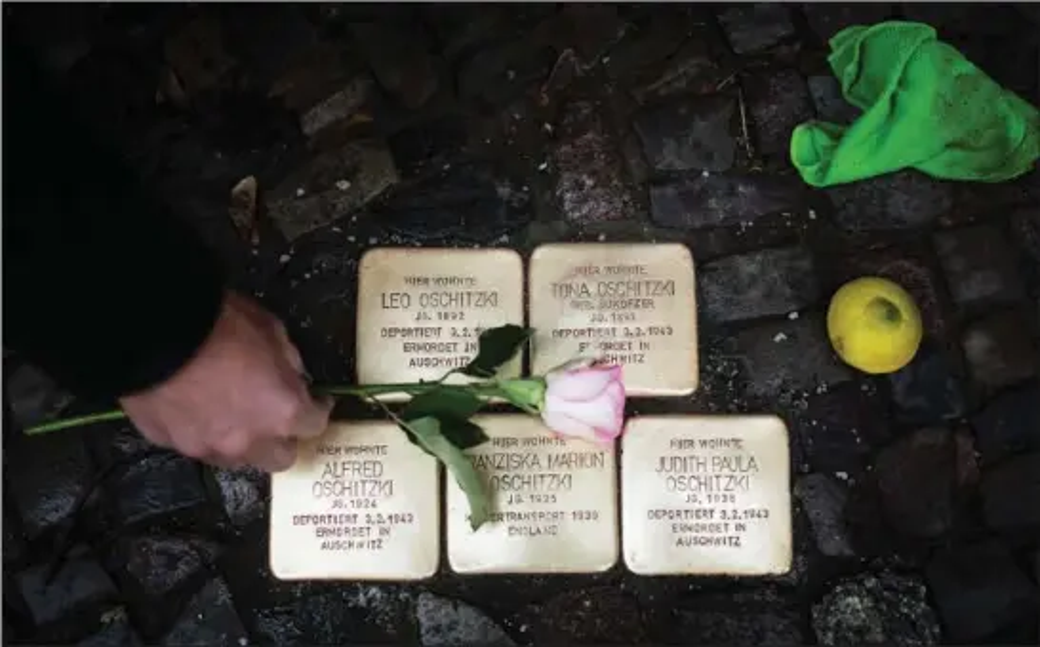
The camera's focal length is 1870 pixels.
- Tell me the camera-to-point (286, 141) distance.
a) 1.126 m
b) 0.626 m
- a)
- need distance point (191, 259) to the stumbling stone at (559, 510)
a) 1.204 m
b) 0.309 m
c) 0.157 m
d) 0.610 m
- b)
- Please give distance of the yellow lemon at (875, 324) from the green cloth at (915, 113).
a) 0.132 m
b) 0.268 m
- a)
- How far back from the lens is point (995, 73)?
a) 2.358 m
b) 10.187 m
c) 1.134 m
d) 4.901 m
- c)
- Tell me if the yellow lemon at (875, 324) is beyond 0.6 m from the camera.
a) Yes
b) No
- a)
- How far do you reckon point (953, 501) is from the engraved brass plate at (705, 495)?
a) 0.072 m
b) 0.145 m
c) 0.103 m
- b)
